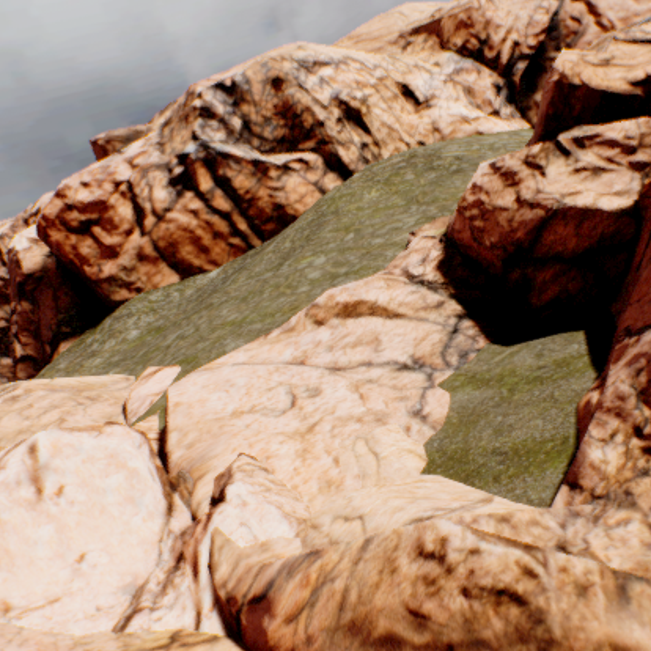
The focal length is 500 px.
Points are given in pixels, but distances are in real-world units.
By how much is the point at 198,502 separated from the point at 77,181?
4107 cm

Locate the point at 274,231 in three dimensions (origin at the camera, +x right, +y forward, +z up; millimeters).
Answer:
(-3824, 40290, 7281)

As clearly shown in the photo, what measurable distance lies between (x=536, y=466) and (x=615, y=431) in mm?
1496

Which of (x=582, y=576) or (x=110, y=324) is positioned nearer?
(x=582, y=576)

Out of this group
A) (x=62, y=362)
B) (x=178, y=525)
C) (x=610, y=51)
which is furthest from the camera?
(x=62, y=362)

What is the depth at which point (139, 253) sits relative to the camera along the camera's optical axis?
4165 centimetres

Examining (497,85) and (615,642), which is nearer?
(615,642)

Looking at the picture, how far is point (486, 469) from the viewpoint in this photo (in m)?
8.44

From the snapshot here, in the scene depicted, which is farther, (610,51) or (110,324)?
(110,324)

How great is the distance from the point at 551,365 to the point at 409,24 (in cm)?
5808

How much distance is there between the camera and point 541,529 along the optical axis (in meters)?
5.66

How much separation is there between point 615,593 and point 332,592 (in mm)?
3222

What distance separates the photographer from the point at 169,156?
42388 mm

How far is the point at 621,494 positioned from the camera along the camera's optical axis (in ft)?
19.1

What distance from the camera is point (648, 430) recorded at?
20.3 ft

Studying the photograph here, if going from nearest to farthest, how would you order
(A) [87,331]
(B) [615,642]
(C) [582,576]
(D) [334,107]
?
(B) [615,642] < (C) [582,576] < (D) [334,107] < (A) [87,331]

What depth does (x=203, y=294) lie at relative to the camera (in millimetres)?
35136

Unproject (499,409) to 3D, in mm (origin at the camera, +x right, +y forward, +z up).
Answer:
(3629, 10093, -1752)

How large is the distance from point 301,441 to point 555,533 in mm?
6312

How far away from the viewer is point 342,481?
9.58 m

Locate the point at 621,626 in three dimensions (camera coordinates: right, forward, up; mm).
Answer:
(2424, 3817, -2461)

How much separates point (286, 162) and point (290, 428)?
1273 inches

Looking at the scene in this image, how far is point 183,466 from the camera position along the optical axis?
10.9 meters
